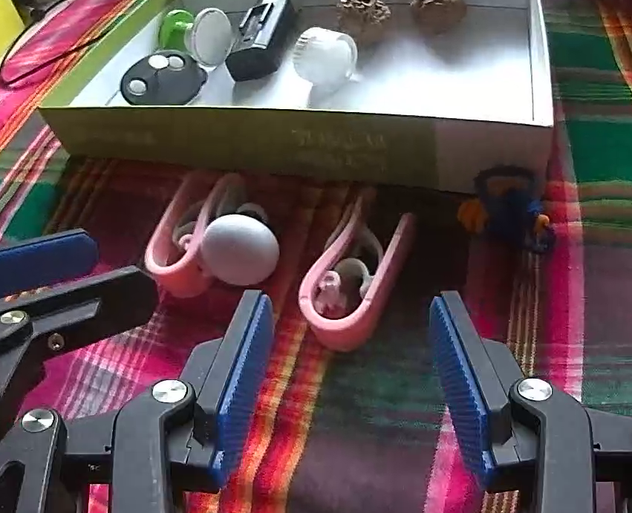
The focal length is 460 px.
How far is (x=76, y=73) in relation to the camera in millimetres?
217

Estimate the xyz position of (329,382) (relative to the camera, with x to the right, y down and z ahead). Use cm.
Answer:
(0.4, 3.7, 13.2)

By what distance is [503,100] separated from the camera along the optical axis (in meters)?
0.17

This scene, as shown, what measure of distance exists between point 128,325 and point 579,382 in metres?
0.13

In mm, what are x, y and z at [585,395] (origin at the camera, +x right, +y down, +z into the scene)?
(74, 42, 109)

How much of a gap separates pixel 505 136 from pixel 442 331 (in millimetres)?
64

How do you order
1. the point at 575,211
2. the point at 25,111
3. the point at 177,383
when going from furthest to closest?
1. the point at 25,111
2. the point at 575,211
3. the point at 177,383

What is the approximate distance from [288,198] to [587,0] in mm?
219

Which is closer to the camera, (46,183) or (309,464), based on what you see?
(309,464)

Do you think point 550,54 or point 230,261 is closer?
point 230,261

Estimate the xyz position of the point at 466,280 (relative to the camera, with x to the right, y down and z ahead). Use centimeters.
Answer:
(4.7, 0.8, 13.9)

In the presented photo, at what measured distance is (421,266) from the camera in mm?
145

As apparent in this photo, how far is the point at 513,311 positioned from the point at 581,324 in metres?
0.02

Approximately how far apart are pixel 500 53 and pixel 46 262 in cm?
22.0

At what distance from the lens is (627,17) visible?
0.634ft

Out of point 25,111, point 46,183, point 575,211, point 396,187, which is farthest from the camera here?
point 25,111

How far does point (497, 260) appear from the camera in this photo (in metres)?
0.14

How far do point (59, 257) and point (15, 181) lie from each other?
124mm

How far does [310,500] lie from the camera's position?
0.11 m

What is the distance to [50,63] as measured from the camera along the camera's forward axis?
0.31 metres

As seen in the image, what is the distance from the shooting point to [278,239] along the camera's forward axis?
164mm

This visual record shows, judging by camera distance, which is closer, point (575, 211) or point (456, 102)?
point (575, 211)

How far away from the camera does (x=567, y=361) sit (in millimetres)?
116
